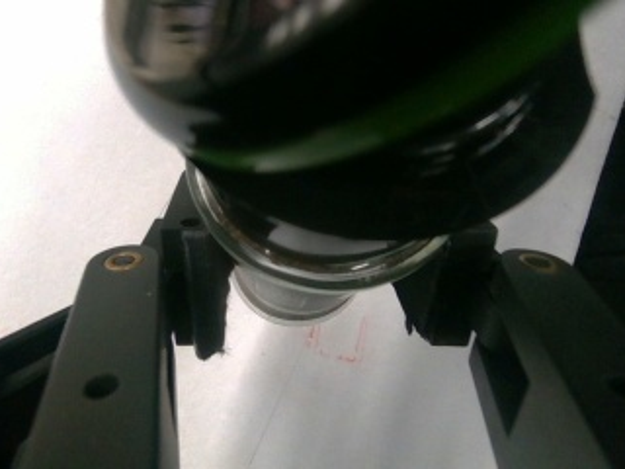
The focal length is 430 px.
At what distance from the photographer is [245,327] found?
19.8 centimetres

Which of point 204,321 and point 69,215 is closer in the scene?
point 204,321

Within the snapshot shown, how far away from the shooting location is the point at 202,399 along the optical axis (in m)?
0.19

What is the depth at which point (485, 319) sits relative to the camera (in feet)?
0.28

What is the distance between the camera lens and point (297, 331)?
0.658 feet

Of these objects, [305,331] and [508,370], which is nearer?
[508,370]

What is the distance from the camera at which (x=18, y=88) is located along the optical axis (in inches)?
8.21

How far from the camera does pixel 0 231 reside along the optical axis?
0.19 meters

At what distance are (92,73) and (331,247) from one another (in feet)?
0.67

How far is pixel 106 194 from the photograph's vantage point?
203mm

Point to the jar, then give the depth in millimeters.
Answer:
(309, 264), 81 millimeters

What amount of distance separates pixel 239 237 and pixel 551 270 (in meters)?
0.06

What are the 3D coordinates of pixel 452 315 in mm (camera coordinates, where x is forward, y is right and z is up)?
(96, 30, -18)

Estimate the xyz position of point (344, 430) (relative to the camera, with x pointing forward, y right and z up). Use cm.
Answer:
(19.4, 1.4, -8.9)

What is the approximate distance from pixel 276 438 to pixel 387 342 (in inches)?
2.66

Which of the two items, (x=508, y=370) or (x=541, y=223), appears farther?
(x=541, y=223)

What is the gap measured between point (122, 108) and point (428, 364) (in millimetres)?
201

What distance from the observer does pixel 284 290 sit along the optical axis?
10.3 cm
